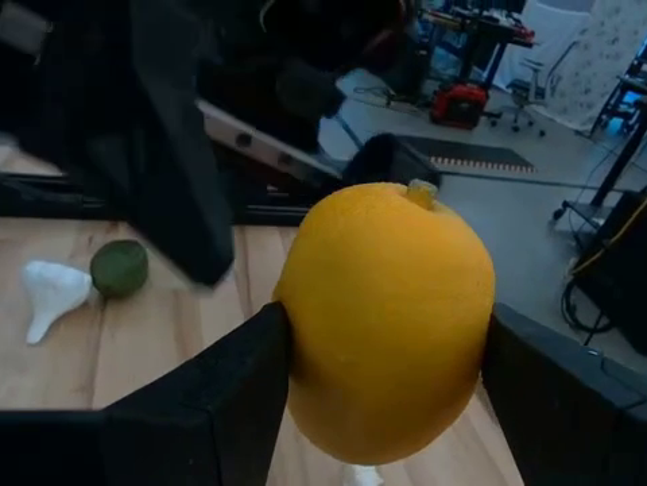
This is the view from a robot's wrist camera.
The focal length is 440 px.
[request] Looking at the round orange toy fruit, how wide is it?
[reply] 0.044m
[request] What's the depth to the round orange toy fruit?
[reply] 0.086m
[request] What's the span of the round orange toy fruit along its longest direction?
[reply] 0.063m
